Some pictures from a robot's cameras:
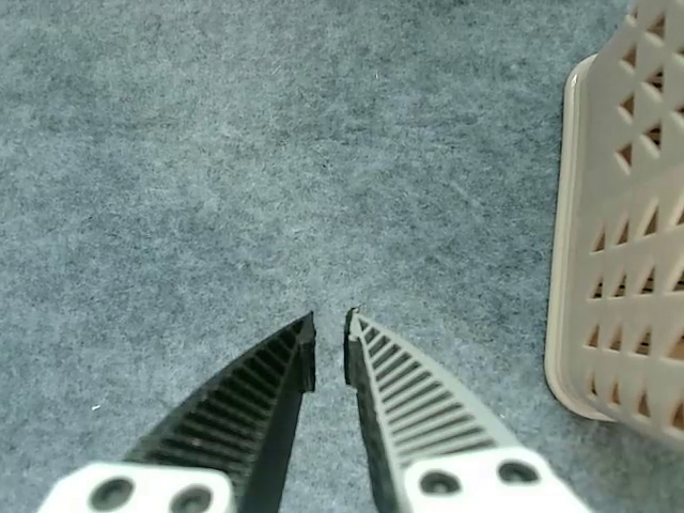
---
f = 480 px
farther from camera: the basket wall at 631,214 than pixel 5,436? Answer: No
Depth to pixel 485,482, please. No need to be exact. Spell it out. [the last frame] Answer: Seventy-one millimetres
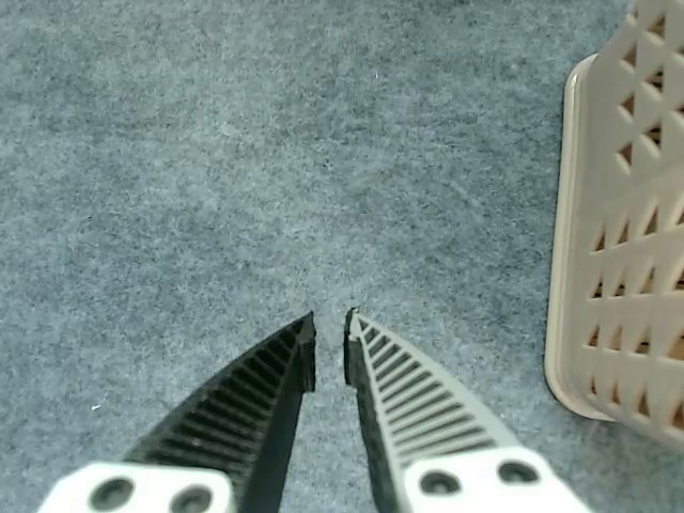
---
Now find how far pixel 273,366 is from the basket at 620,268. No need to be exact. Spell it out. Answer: One hundred two millimetres
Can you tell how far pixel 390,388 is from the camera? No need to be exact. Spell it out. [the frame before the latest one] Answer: One hundred millimetres
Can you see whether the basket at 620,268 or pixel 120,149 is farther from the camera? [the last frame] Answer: Pixel 120,149
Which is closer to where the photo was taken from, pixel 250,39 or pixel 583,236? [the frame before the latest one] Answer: Pixel 583,236
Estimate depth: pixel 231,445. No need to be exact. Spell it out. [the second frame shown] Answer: Eighty-six millimetres
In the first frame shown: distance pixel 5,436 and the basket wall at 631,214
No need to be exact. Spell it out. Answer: Two hundred forty-seven millimetres
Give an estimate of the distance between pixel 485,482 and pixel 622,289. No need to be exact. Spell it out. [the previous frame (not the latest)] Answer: Ninety-four millimetres
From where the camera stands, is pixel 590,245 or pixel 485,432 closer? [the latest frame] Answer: Pixel 485,432
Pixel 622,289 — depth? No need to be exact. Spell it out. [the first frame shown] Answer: One hundred thirty-nine millimetres
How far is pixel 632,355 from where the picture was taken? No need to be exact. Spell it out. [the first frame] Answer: One hundred twenty-eight millimetres
